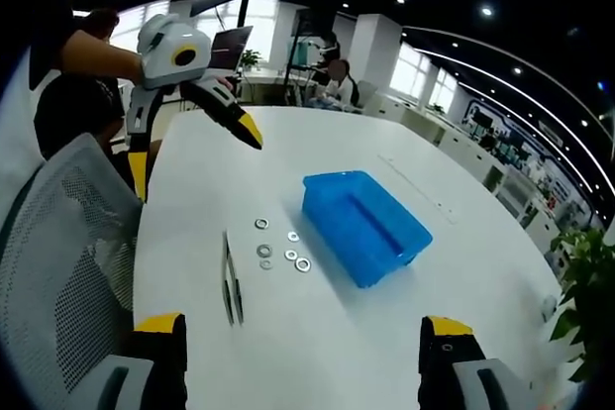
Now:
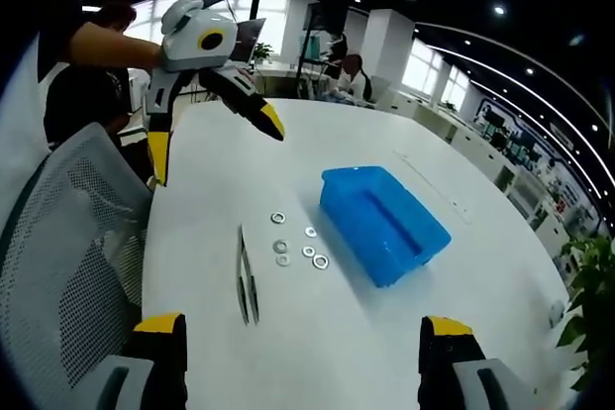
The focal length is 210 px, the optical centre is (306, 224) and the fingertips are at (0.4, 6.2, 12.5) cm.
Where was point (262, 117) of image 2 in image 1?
[241, 127]
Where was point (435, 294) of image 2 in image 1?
[418, 293]
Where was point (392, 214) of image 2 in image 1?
[375, 217]
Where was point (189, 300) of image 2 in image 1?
[178, 304]
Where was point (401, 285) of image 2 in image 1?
[383, 285]
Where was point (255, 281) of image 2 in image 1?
[240, 284]
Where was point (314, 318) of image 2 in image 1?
[297, 319]
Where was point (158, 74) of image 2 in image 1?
[138, 92]
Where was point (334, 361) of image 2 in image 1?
[318, 361]
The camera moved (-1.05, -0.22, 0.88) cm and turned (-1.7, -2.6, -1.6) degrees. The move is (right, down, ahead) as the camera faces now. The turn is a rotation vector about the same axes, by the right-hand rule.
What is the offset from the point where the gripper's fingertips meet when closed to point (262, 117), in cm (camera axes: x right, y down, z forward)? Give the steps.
Same point in image 1: (241, 127)
Lens distortion: too large to triangulate
Estimated depth ≈ 22.1 cm
Right of the camera ≈ -5.1 cm
Down from the camera ≈ -12.6 cm
From the fingertips = (right, down, depth) - fingertips = (-5.1, -12.6, 22.1) - (0.4, 6.2, 12.5) = (-5.5, -18.8, 9.6) cm
Between the fingers? no
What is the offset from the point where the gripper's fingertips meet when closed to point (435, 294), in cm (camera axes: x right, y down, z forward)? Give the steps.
Same point in image 1: (418, 293)
Lens distortion: too large to triangulate
Estimated depth ≈ 23.1 cm
Right of the camera ≈ 17.3 cm
Down from the camera ≈ 9.4 cm
From the fingertips = (right, down, depth) - fingertips = (17.3, 9.4, 23.1) - (0.4, 6.2, 12.5) = (16.9, 3.2, 10.6) cm
Between the fingers? no
